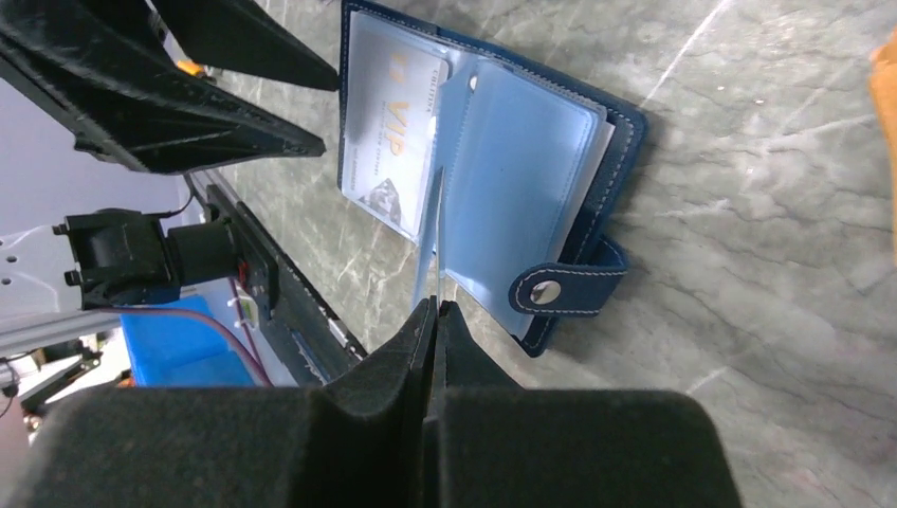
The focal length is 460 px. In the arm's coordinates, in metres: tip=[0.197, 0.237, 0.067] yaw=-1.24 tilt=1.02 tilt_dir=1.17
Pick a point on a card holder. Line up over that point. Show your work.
Card holder: at (536, 138)
Spot straight below the gripper: (553, 274)
Offset right in the image ≈ 0.006 m (measured parallel to the ground, though from here the point appears left of the landing spot)
Offset up in the image ≈ 0.054 m
Image right, in the arm's axes = (cos(yaw), sin(yaw)) = (cos(-1.24), sin(-1.24)) = (0.325, -0.946)
Image up, in the arm's axes = (-sin(yaw), cos(yaw)) = (0.946, 0.325)
Move = offset right × image right + offset up × image up = 0.006 × (0.325, -0.946) + 0.054 × (0.946, 0.325) = (0.053, 0.012) m
New position = tip + move = (0.197, 0.237) + (0.053, 0.012) = (0.250, 0.249) m
Length of the move = √(0.053² + 0.012²) = 0.054 m
Lined up before moving (within 0.02 m)? 0.054 ≥ 0.02, so no
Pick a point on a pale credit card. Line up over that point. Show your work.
Pale credit card: at (397, 74)
Spot straight below the gripper: (553, 274)
Offset right in the image ≈ -0.072 m
Offset up in the image ≈ 0.080 m
Image right, in the arm's axes = (cos(yaw), sin(yaw)) = (cos(-1.24), sin(-1.24)) = (0.325, -0.946)
Image up, in the arm's axes = (-sin(yaw), cos(yaw)) = (0.946, 0.325)
Move = offset right × image right + offset up × image up = -0.072 × (0.325, -0.946) + 0.080 × (0.946, 0.325) = (0.052, 0.094) m
New position = tip + move = (0.197, 0.237) + (0.052, 0.094) = (0.249, 0.331) m
Length of the move = √(0.052² + 0.094²) = 0.107 m
Lined up before moving (within 0.02 m)? 0.107 ≥ 0.02, so no
